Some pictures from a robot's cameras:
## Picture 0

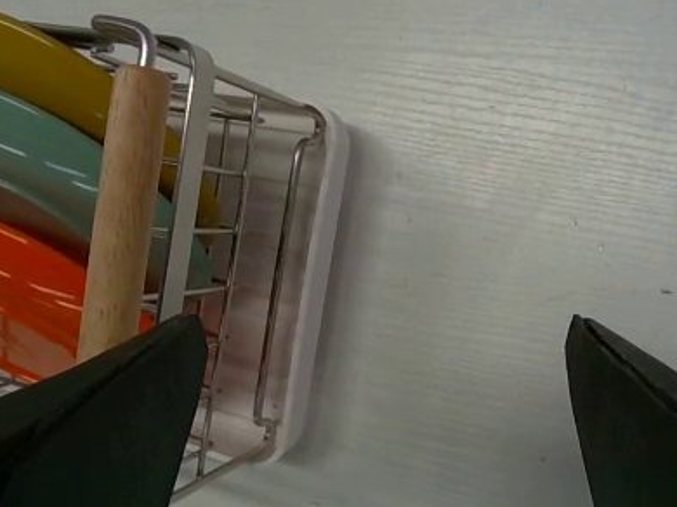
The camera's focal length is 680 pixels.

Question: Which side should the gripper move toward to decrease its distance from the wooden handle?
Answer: left

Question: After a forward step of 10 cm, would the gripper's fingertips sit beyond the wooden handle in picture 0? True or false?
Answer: true

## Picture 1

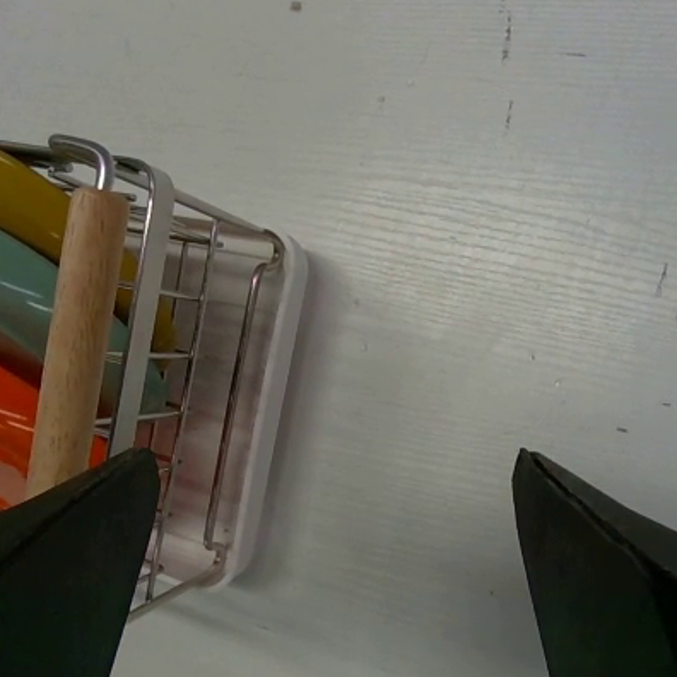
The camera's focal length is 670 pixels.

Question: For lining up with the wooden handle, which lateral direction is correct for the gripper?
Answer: left

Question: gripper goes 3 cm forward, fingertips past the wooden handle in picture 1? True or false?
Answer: false

